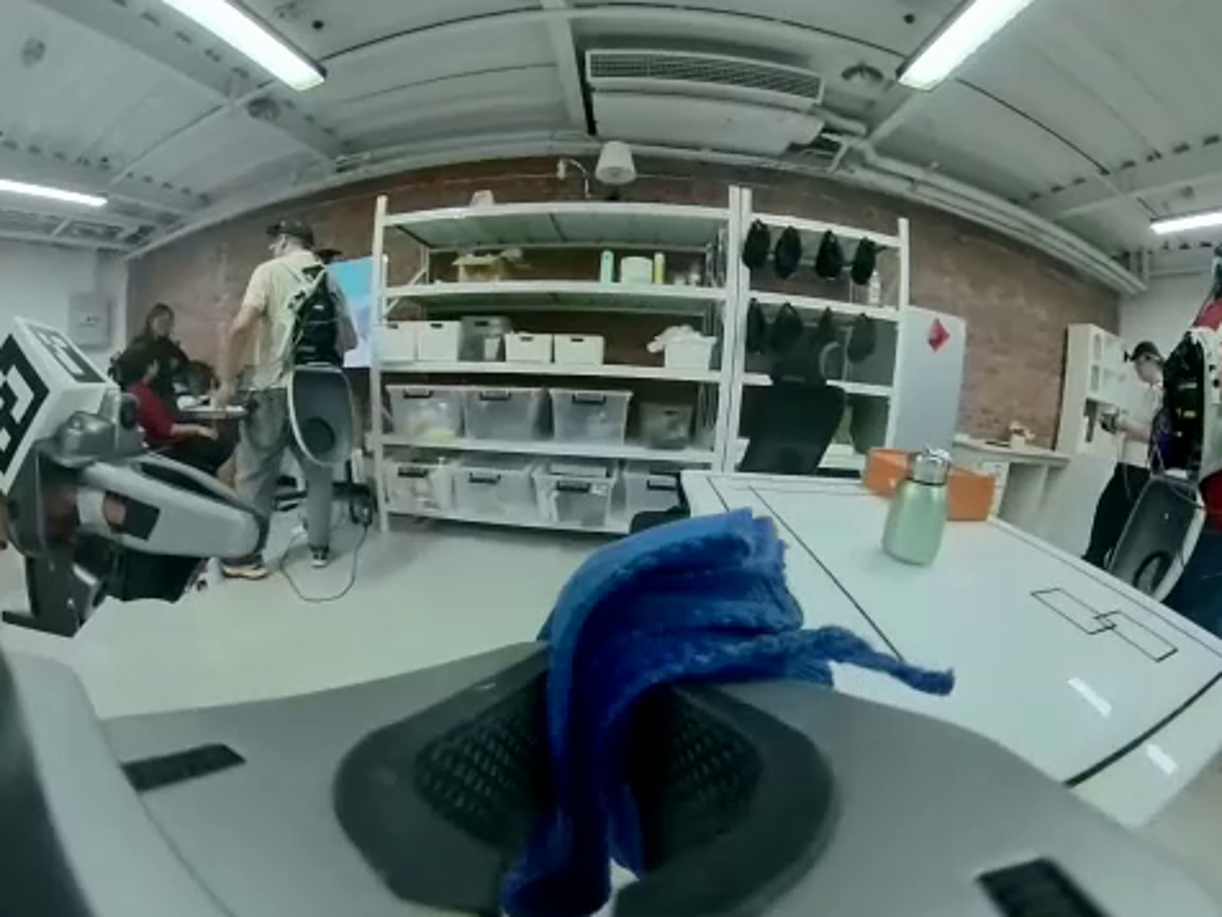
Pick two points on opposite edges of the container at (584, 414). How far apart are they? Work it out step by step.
Physical span ≈ 37.9 cm
Opposite edges: (552, 415), (624, 418)
Span in the image = sqrt((624 - 552)^2 + (418 - 415)^2) = 72 px
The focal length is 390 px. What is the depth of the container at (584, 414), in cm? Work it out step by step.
Distance = focal length * physical span / span in the image = 390 * 37.9 / 72 = 205.3 cm
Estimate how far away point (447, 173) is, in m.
2.427
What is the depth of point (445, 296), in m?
2.069
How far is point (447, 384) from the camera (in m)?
2.362
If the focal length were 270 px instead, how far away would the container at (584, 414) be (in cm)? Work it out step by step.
Distance = focal length * physical span / span in the image = 270 * 37.9 / 72 = 142.1 cm
